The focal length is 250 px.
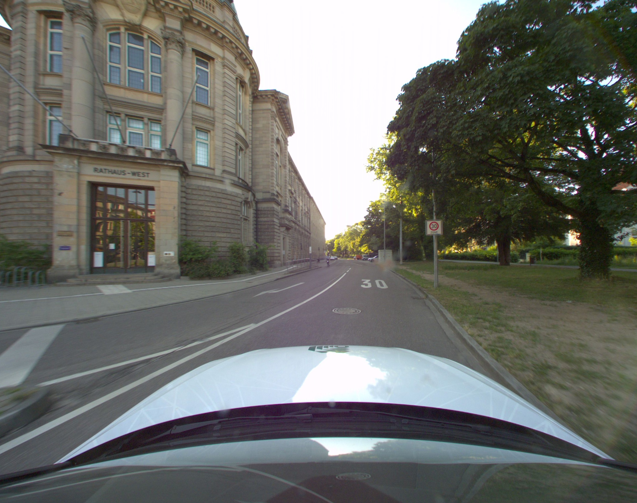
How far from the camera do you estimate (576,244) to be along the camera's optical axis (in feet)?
34.5

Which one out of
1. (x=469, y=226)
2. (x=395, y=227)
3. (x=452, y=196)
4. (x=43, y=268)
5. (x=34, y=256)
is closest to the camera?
(x=452, y=196)

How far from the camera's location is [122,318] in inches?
256

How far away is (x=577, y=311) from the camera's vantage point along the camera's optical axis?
5.78 meters

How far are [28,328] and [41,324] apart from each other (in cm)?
20

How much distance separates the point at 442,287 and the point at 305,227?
4307cm

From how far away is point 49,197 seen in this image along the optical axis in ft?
46.9

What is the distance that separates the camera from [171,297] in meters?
9.41

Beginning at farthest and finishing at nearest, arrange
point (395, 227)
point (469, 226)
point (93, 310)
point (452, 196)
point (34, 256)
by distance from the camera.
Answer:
point (395, 227) > point (469, 226) > point (34, 256) > point (452, 196) > point (93, 310)

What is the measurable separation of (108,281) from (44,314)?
22.8ft

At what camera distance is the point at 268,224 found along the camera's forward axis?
24564mm

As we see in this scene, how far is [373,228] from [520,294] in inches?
1552

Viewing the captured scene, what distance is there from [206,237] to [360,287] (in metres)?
11.2

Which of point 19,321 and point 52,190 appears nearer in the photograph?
point 19,321

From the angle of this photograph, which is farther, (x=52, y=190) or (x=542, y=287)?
(x=52, y=190)

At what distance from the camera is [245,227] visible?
20974 millimetres

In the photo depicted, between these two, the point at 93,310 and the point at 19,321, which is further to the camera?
the point at 93,310

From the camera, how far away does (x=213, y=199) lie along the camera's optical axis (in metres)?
17.4

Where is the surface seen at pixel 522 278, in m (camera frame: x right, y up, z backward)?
(10.14, -1.30, -12.03)

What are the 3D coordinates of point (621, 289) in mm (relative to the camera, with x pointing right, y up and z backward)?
(10028, -1249, -7916)

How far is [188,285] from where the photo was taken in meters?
13.0

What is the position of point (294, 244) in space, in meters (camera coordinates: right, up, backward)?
(-3.78, 1.04, -39.71)

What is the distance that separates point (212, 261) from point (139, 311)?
10330 millimetres
